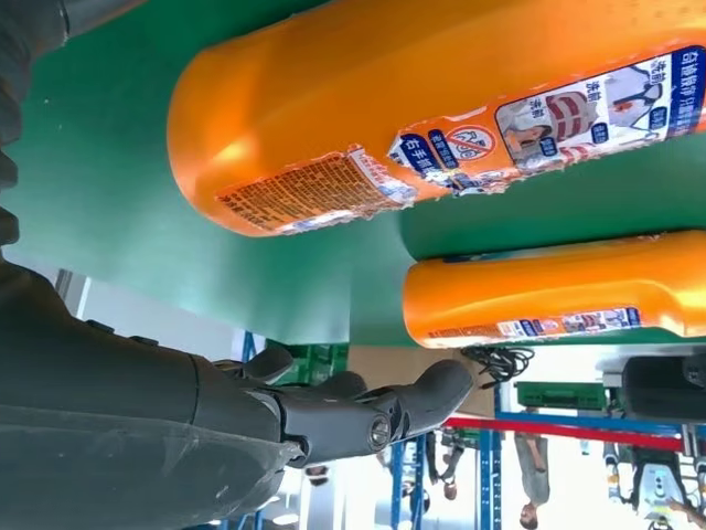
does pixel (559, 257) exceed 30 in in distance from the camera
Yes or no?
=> No
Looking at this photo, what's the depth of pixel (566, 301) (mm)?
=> Approx. 345 mm
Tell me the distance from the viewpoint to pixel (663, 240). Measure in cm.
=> Approx. 32.2 cm
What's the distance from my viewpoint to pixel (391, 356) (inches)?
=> Approx. 33.7 in
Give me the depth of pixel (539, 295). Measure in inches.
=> Approx. 13.9 in
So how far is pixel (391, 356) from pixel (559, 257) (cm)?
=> Approx. 53.7 cm
